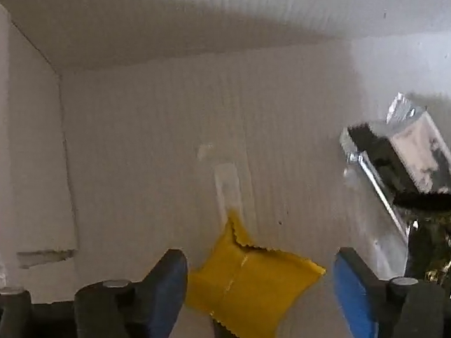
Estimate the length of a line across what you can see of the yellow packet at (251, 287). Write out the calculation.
Actual span: about 4.4 cm
Endpoints: (206, 258), (287, 311)
Apparent span = sqrt((287 - 206)^2 + (311 - 258)^2) = 97 px
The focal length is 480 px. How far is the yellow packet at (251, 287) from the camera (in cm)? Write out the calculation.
Distance = focal length * actual span / apparent span = 480 * 4.4 / 97 = 21.8 cm
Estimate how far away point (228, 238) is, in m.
0.211
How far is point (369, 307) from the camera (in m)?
0.099
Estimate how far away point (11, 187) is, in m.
0.158
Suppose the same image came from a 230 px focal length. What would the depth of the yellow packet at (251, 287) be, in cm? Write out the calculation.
Distance = focal length * actual span / apparent span = 230 * 4.4 / 97 = 10.4 cm
